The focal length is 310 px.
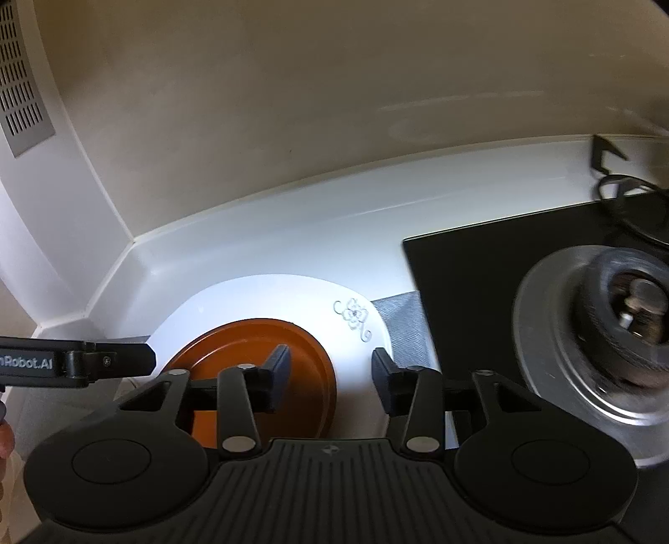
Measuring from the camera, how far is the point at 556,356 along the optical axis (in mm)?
160

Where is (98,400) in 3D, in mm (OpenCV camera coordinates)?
(-236, 120, 234)

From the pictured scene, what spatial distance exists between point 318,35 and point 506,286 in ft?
0.961

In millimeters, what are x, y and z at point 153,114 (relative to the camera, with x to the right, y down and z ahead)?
(-206, -193, 280)

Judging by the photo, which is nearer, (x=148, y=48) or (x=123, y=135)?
(x=148, y=48)

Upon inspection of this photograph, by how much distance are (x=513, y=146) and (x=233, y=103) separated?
326mm

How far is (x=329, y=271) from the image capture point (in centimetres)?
30.2

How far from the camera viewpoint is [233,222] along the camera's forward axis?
367mm

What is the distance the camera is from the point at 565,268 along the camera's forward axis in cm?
20.6

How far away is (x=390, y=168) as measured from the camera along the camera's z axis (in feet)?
1.075

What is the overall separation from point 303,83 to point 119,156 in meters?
0.248

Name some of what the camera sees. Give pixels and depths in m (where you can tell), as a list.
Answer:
- grey flower motif (354, 314): 0.205 m
- black glass hob (481, 260)

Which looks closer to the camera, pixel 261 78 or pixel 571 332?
pixel 571 332

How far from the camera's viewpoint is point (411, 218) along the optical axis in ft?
1.079

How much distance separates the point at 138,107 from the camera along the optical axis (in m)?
0.271

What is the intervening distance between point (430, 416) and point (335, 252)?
265mm

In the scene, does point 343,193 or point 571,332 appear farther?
point 343,193

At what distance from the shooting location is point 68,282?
0.265 meters
